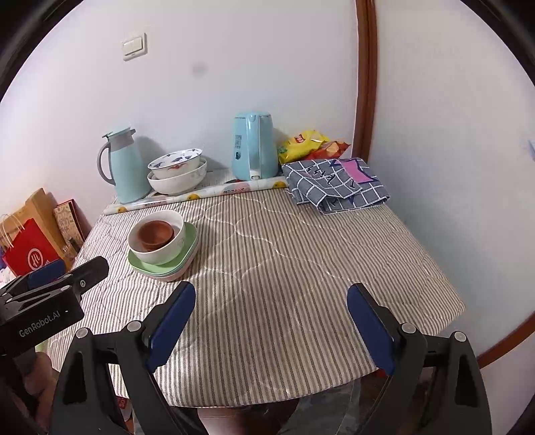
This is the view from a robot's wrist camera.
**Question:** For a 20 cm opening, is the pale blue kettle at <255, 159> narrow enough? Answer yes or no.
**Answer:** Yes

**Question:** Straight-line distance, the white bowl at <171, 250> to the pale blue kettle at <255, 159>?
**Answer:** Approx. 31.9 cm

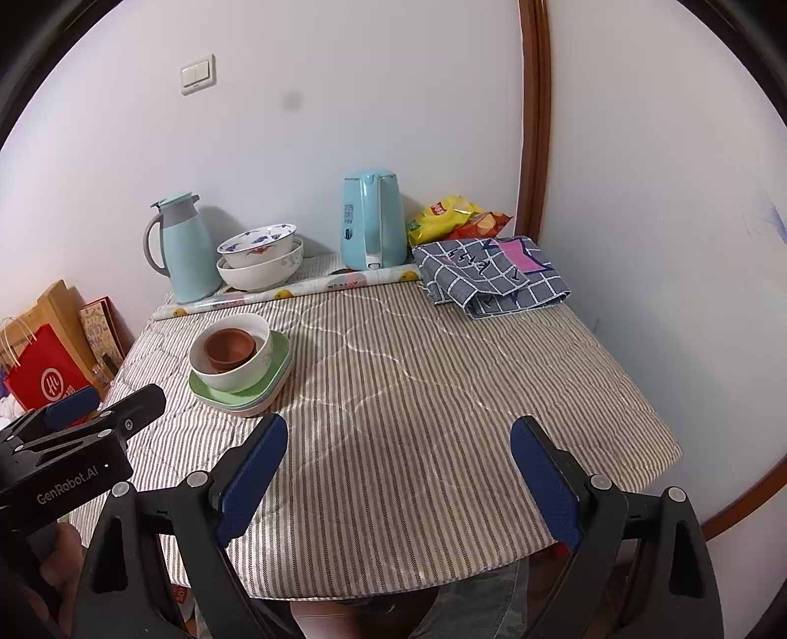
**Question:** Straight-line distance, the pale blue kettle at <373, 227> to the green plate at <239, 400>?
**Answer:** Approx. 35.6 cm

